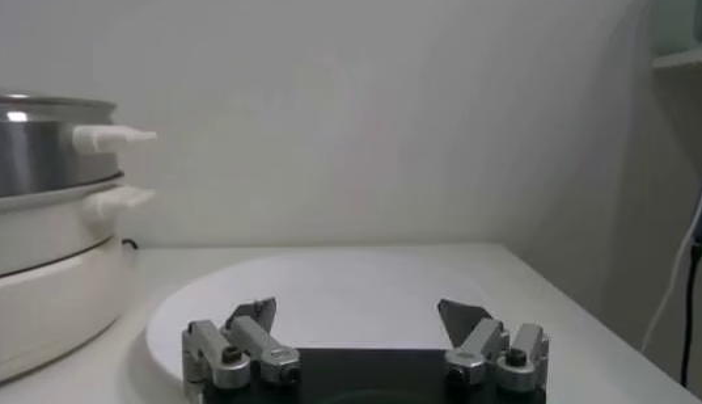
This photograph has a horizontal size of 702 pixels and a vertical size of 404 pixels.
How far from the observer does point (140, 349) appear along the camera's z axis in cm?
38.5

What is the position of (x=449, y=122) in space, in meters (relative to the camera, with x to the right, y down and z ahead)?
(0.152, -0.122, 0.668)

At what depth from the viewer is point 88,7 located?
0.643 meters

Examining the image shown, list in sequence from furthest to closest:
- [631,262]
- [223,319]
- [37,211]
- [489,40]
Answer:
[631,262], [489,40], [223,319], [37,211]

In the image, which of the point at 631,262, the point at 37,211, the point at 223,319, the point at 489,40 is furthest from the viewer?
the point at 631,262

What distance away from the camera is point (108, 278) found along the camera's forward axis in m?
0.401

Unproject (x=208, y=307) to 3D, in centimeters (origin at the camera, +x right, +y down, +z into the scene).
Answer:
(-14.4, 10.7, 43.0)

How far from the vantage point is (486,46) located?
2.120 feet

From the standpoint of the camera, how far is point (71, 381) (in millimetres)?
338

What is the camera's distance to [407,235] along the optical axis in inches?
27.70

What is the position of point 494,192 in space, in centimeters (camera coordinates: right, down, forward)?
(22.9, -1.6, 69.2)

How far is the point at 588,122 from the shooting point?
0.672 meters

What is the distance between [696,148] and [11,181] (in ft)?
2.884

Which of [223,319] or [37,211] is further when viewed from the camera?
[223,319]

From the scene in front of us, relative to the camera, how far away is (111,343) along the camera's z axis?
39.6cm

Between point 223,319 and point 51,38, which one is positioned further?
point 51,38

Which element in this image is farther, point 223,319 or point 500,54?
point 500,54

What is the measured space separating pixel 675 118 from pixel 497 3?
0.332 m

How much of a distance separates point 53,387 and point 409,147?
53.0 centimetres

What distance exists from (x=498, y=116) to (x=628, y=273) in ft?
1.148

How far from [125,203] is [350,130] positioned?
0.372 metres

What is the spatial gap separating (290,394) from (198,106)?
612 millimetres

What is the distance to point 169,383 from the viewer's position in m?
0.334
